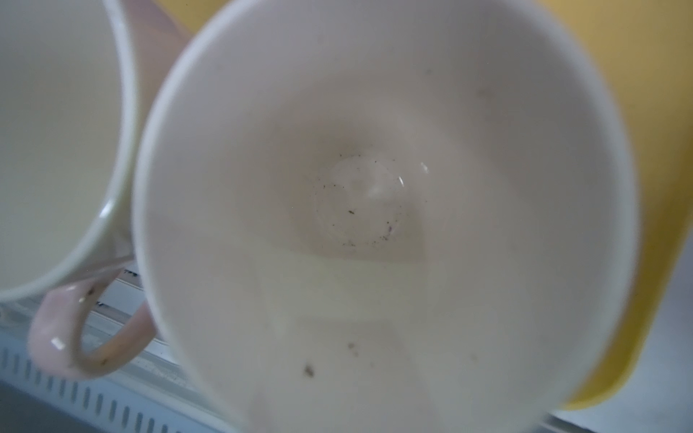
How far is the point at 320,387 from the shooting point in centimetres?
6.5

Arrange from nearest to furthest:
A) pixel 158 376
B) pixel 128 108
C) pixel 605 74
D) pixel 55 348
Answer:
pixel 128 108 → pixel 55 348 → pixel 605 74 → pixel 158 376

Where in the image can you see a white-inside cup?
(375, 195)

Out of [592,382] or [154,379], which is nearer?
[592,382]

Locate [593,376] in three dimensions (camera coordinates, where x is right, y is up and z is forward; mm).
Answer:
(136, -86, 128)

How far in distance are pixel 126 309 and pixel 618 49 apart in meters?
0.33

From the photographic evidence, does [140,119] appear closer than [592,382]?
Yes

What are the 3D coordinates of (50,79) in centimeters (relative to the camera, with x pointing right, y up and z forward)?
(-9.4, 3.8, 7.9)

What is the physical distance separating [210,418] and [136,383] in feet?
0.20

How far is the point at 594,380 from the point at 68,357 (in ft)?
0.73

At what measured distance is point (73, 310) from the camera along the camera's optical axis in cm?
6.6

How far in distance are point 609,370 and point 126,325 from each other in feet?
0.74

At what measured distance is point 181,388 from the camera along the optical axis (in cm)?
17.1

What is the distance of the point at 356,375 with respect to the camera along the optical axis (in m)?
0.07

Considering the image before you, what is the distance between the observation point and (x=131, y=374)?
17.5 cm

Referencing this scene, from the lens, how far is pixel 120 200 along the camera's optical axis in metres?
0.05

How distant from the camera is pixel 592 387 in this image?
12.6cm

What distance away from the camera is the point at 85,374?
71 millimetres
